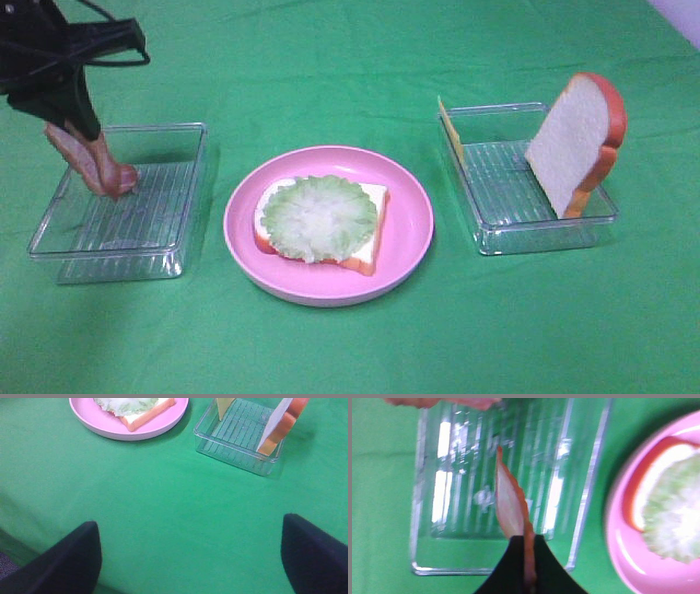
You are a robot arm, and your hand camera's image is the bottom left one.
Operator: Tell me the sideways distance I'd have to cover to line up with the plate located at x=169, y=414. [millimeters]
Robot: 22 millimeters left to line up with the plate located at x=169, y=414.
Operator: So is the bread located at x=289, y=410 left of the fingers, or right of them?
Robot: It's right for the bread located at x=289, y=410.
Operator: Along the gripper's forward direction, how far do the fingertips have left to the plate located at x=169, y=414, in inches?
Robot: 16.3 inches.
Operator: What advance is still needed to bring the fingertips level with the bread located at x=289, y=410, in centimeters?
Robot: 28.9 centimeters from the fingertips.
